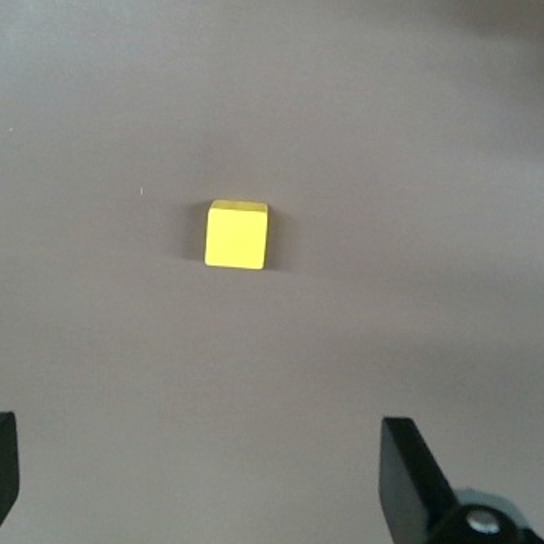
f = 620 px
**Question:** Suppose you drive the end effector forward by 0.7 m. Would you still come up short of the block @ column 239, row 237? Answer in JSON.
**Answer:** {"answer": false}

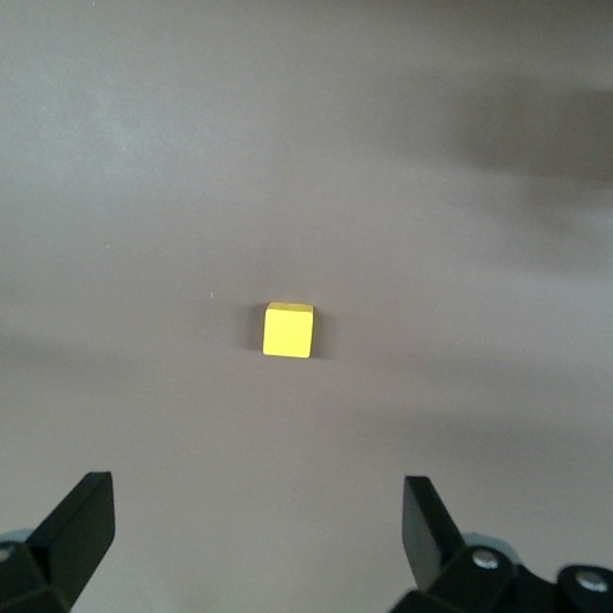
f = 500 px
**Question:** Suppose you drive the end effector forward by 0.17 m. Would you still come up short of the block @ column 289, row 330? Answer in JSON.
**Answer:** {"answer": true}

